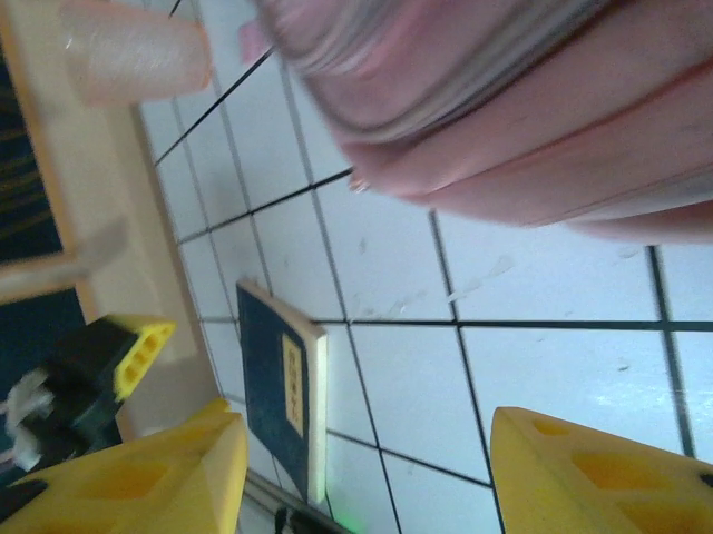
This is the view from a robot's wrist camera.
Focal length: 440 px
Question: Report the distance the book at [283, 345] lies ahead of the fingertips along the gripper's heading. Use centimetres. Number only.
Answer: 24.1

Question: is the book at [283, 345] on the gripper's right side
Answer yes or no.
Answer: no

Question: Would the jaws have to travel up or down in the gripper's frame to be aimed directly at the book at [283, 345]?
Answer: down

